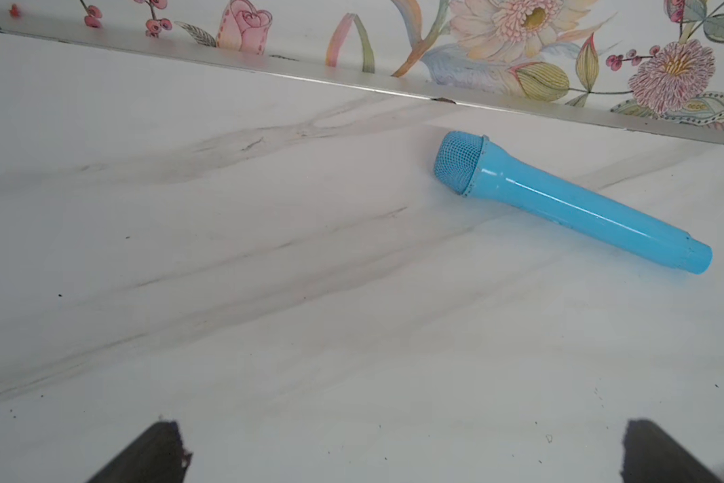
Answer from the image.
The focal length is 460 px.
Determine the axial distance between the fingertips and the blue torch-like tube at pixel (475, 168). Roughly 10.0 in.
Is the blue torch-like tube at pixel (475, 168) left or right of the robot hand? Right.
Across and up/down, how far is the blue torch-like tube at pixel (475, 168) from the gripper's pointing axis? 2.1 in right, then 2.1 in down.
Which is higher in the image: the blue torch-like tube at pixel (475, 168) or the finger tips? The blue torch-like tube at pixel (475, 168).
